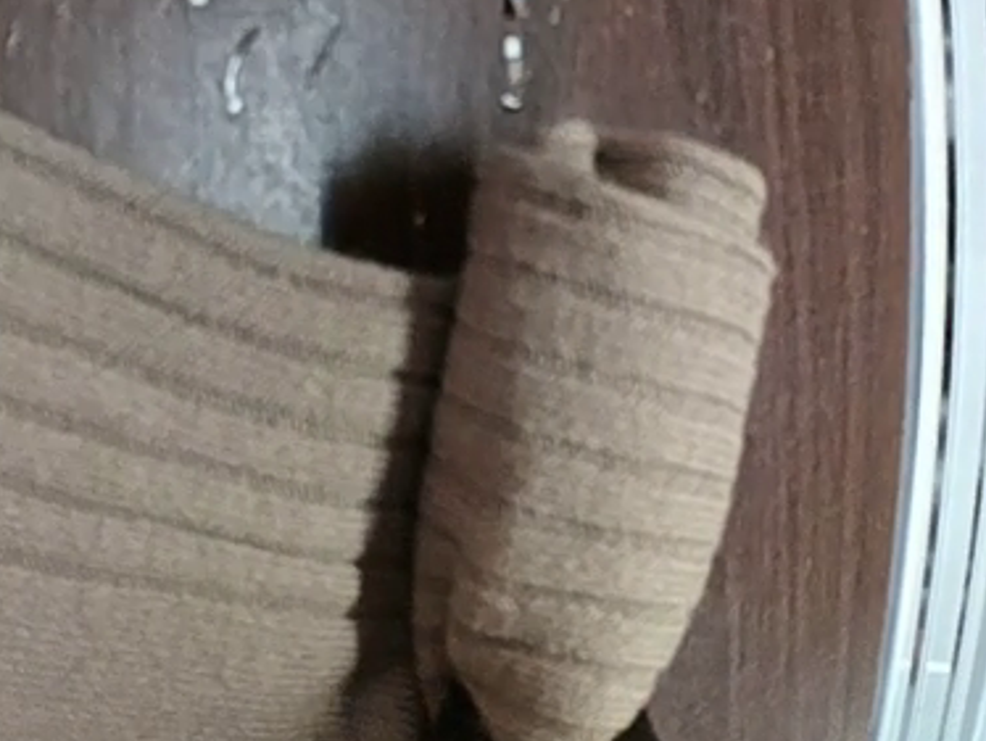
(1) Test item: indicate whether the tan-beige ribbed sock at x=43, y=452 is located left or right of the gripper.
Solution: Left, no doubt.
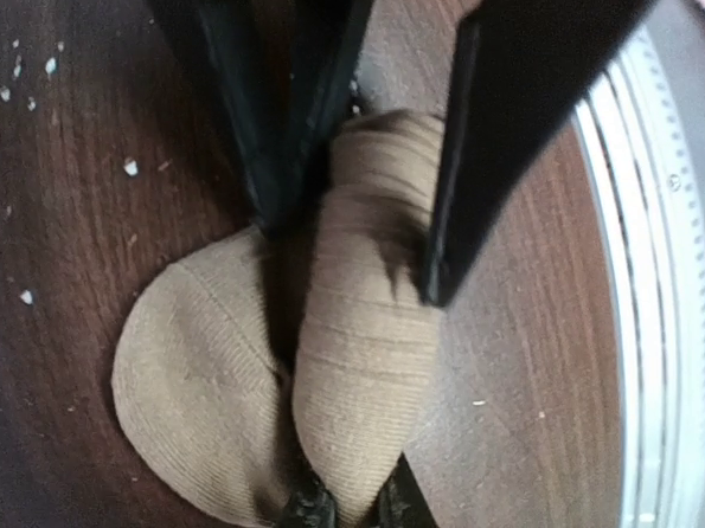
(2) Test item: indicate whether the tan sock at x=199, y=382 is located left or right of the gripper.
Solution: Left, no doubt.
